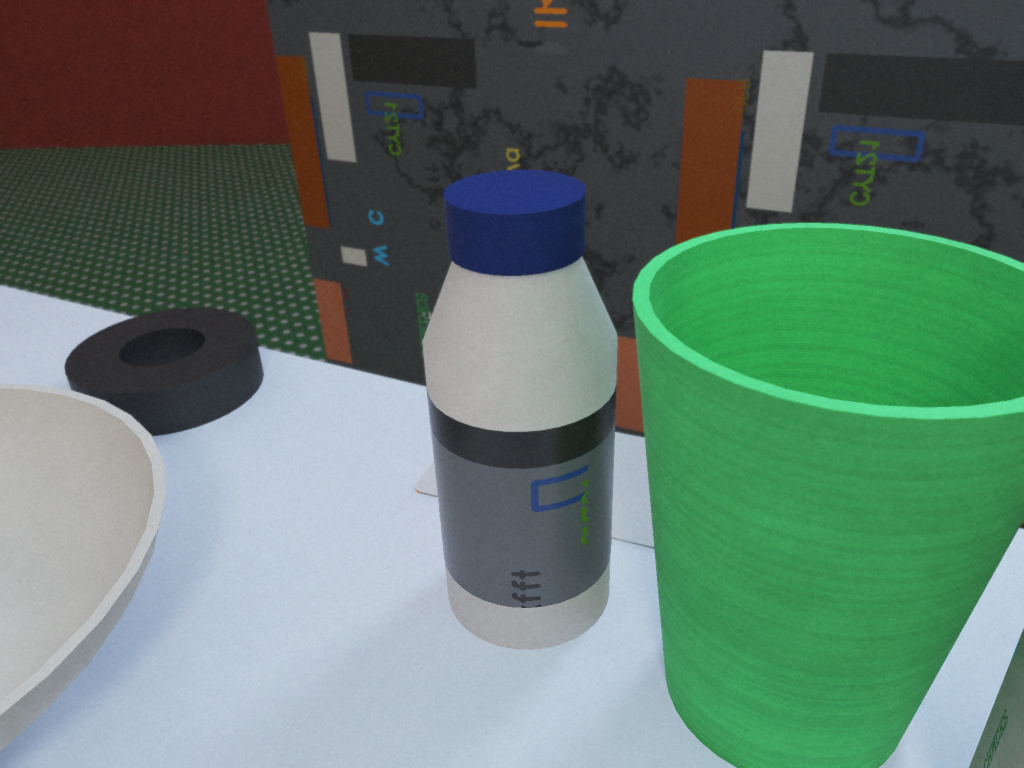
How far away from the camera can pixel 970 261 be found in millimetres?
168

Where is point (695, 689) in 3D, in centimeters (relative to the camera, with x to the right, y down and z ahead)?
(4.0, 6.6, 18.0)

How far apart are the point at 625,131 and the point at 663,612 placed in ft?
1.529

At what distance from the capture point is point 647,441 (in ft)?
0.537

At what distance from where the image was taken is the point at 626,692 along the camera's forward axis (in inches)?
7.93

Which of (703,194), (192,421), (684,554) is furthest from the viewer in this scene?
(703,194)

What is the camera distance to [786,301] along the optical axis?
188mm

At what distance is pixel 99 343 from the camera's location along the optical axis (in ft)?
1.084

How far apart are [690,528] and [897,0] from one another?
449 millimetres

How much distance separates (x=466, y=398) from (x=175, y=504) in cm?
14.0

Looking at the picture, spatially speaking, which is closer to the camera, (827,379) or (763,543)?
(763,543)

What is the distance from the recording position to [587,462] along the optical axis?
0.623ft

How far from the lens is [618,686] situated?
0.203 metres

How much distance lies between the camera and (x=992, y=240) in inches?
20.28

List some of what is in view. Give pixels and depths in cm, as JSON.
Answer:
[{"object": "cup", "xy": [819, 495], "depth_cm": 12.9}]

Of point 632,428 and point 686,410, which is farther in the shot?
point 632,428

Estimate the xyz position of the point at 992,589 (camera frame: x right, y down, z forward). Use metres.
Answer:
(0.131, 0.056, 0.226)

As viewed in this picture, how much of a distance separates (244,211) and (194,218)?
0.159 metres
